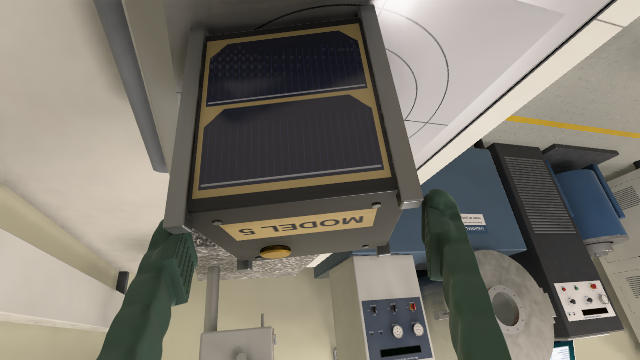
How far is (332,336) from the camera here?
2.037m

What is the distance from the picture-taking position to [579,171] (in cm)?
239.2

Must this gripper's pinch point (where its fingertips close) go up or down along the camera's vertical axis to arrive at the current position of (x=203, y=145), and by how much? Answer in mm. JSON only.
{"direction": "up", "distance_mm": 42}

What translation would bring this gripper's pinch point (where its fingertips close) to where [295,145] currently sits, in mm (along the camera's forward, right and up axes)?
(-42, -3, 41)

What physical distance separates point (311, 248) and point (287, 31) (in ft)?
0.405

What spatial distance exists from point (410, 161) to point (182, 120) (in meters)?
0.101

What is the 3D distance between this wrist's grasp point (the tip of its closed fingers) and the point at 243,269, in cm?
5.9

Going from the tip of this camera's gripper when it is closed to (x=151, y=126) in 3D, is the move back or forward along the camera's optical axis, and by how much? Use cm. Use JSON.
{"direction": "forward", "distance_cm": 8.5}

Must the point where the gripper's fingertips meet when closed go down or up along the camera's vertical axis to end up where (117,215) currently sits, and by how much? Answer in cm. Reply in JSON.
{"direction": "down", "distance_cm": 4.4}

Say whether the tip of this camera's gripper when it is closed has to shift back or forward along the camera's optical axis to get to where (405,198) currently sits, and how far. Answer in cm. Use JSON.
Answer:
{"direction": "back", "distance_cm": 5.8}

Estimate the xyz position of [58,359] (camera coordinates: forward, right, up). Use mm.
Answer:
(678, -568, -390)

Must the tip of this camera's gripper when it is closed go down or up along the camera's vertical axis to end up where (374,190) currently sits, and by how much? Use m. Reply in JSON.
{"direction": "up", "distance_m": 0.022}

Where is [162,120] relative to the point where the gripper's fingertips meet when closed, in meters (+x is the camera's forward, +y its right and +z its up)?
(0.061, -0.112, 0.071)

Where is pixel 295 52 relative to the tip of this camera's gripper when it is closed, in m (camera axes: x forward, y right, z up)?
(-0.018, -0.005, 0.091)

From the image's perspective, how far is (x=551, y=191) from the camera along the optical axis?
7.079ft

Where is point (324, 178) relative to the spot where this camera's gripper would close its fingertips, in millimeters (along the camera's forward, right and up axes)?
(-50, 9, 27)

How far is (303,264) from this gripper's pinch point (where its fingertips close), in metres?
0.783

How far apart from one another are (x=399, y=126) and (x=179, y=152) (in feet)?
0.308

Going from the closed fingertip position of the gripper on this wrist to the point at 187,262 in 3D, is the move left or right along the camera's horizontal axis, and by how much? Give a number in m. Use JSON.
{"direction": "left", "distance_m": 0.058}

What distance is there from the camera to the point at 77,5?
9.62 inches
